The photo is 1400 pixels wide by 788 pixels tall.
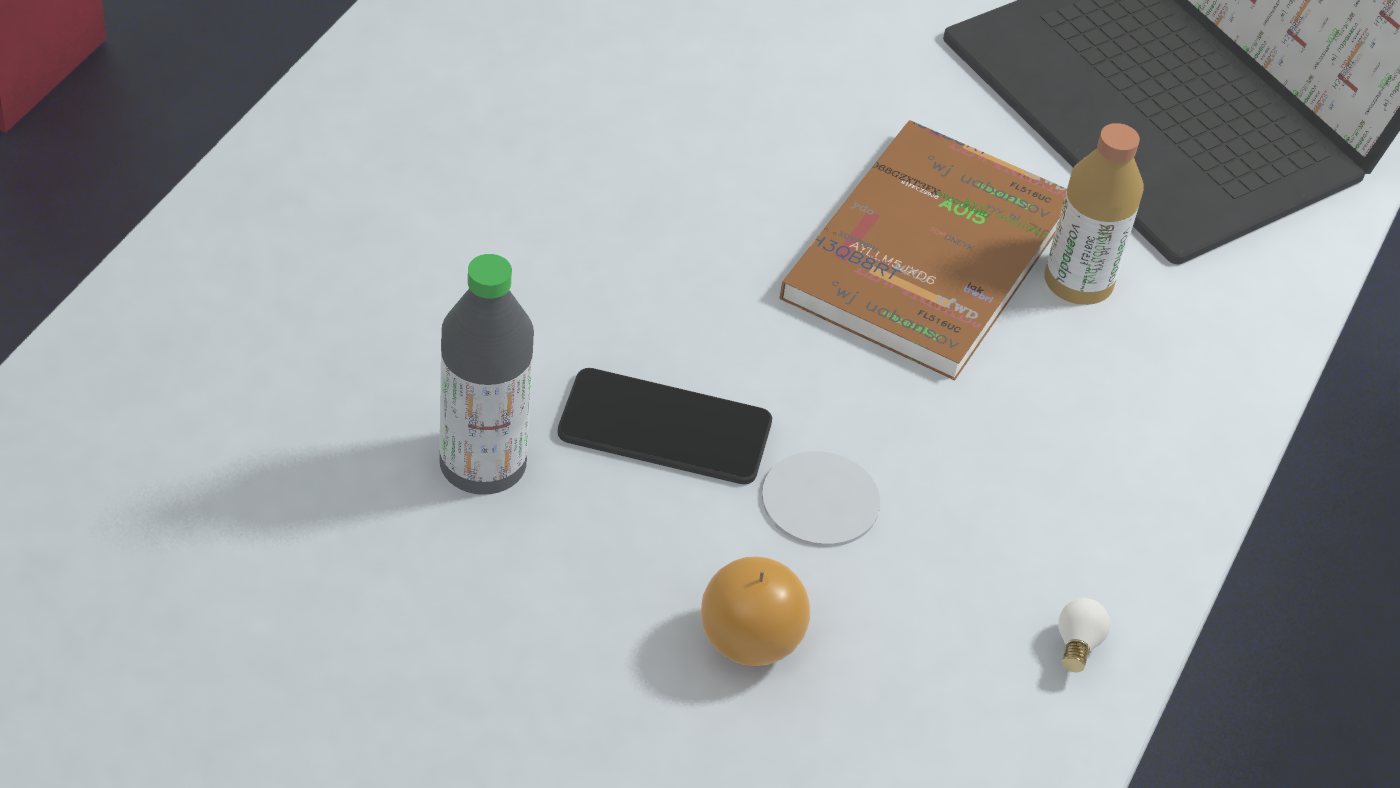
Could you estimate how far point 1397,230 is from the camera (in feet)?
10.402

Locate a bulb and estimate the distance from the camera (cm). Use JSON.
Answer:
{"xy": [1082, 631], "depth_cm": 178.1}

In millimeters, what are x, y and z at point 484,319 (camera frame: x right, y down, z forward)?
(-148, -51, 1734)

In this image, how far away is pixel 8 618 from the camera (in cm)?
174.6

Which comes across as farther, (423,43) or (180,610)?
(423,43)

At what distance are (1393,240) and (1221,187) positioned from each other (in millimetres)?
1118

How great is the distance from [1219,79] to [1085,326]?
1.084 ft

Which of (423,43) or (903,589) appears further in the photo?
(423,43)

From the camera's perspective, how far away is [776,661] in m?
1.756

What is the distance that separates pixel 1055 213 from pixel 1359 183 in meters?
0.288

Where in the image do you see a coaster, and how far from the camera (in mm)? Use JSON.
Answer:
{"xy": [821, 499], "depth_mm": 1874}

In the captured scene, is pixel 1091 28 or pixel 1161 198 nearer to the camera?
pixel 1161 198

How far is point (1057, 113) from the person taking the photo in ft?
7.118

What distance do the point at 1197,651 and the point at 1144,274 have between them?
761 millimetres

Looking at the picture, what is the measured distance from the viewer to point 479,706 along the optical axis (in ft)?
5.681

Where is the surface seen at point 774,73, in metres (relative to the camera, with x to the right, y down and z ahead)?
(0.065, -0.278, 2.190)

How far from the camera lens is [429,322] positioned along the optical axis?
1.962 m

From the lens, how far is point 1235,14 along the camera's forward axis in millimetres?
2237

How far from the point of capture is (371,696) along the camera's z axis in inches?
68.08
